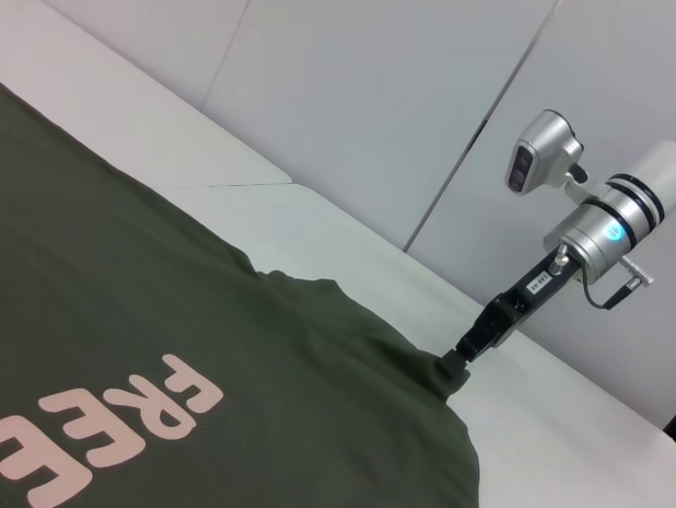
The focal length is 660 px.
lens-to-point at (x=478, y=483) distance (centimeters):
46.6
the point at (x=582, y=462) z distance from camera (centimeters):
59.5
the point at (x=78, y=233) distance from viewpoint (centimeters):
49.7
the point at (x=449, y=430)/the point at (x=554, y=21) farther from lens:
point at (x=554, y=21)
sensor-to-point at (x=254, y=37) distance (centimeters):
94.6
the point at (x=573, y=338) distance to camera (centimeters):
82.9
